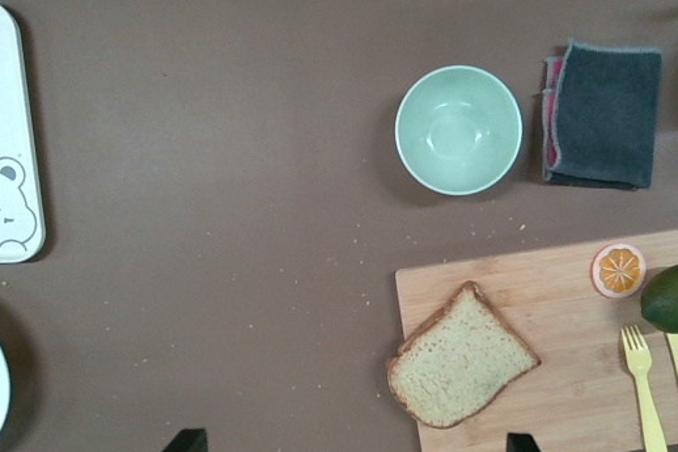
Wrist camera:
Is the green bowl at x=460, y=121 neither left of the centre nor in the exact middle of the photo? yes
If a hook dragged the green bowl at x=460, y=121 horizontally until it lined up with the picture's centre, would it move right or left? left
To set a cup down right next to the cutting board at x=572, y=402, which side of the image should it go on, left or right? right
